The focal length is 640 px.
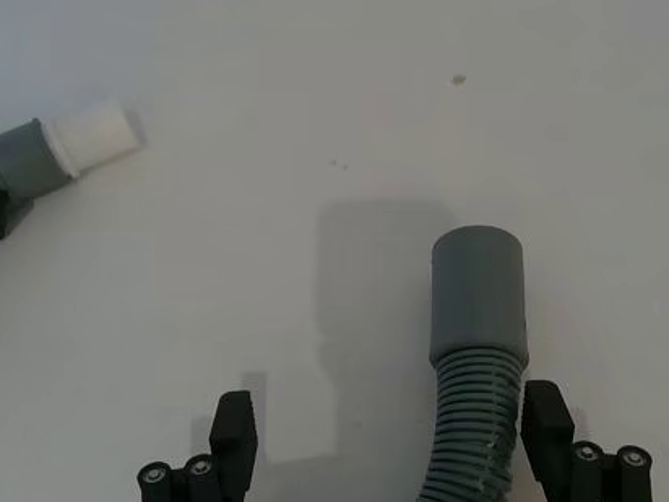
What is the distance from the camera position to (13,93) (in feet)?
0.93

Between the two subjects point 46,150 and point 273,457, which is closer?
point 273,457

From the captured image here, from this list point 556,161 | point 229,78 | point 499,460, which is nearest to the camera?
point 499,460

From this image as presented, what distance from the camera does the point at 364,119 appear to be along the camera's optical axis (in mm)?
250

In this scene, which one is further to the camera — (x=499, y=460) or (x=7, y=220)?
(x=7, y=220)

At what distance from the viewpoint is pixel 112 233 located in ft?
0.79

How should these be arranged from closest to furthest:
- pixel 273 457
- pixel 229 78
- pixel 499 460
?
1. pixel 499 460
2. pixel 273 457
3. pixel 229 78

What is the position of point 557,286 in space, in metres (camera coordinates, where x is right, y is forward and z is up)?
(0.075, 0.211, -0.012)

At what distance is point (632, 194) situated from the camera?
0.728 feet

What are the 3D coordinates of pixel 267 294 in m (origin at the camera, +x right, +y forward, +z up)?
(-0.023, 0.222, -0.015)

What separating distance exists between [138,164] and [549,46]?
0.556 ft

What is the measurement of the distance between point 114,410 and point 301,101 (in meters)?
0.14

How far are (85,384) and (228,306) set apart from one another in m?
0.05

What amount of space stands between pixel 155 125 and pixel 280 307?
0.322 feet

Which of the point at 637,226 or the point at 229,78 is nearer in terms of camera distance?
the point at 637,226

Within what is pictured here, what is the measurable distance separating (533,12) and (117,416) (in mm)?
223

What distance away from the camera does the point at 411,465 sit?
19.1 cm

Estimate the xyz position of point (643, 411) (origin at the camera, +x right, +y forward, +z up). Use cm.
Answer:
(9.5, 19.0, -5.0)

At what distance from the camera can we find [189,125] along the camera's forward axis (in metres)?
0.26

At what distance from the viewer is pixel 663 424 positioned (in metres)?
0.19

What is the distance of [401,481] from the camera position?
0.19 metres

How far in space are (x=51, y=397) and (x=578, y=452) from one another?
167 millimetres

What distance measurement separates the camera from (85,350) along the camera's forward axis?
221mm
